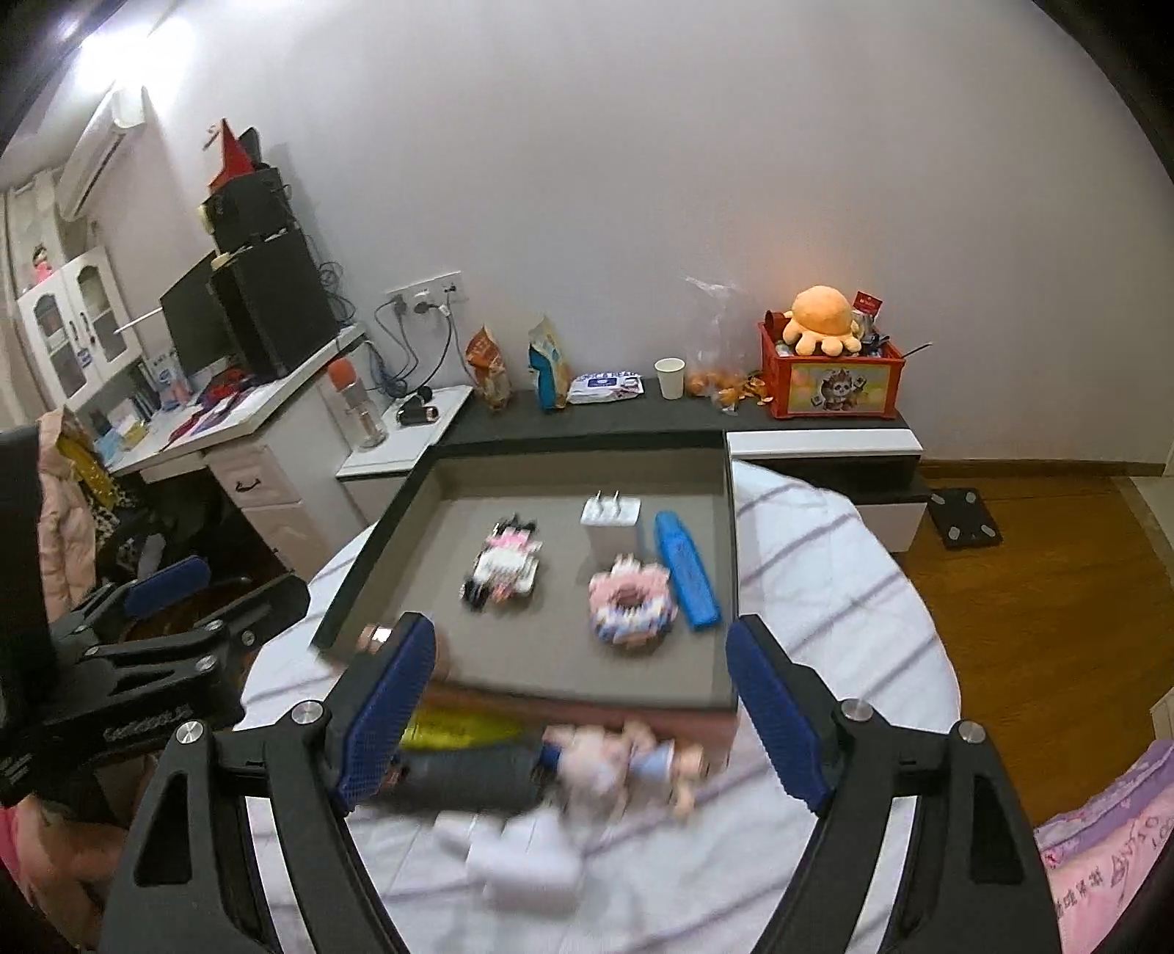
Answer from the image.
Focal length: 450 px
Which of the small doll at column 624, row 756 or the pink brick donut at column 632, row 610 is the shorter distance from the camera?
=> The small doll
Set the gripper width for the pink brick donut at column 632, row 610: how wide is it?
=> Around 5.6 cm
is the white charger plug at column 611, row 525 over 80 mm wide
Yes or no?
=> No
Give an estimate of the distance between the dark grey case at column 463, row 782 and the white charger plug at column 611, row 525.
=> Around 19.4 cm
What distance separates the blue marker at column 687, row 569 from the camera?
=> Around 31.1 cm
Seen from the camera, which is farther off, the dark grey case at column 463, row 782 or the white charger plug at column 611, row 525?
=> The white charger plug
